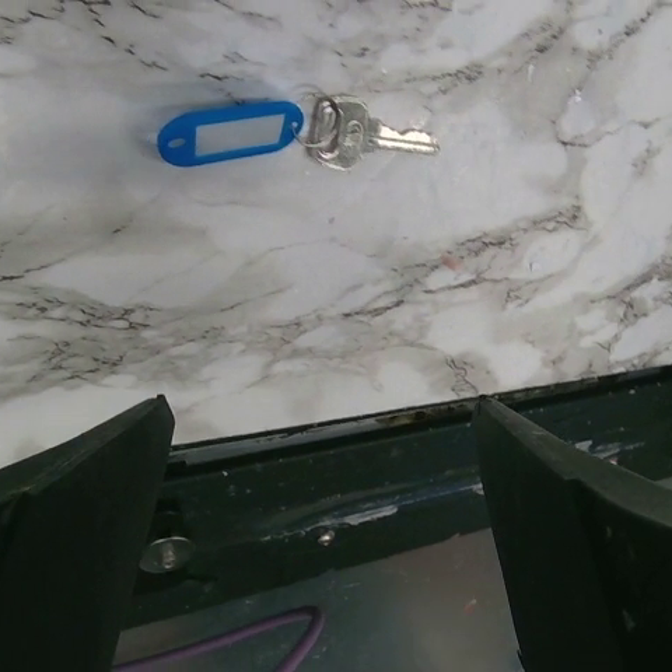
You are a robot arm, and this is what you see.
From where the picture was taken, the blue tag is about 7 in away.
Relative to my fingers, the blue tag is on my left.
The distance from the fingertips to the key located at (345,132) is 4 in.
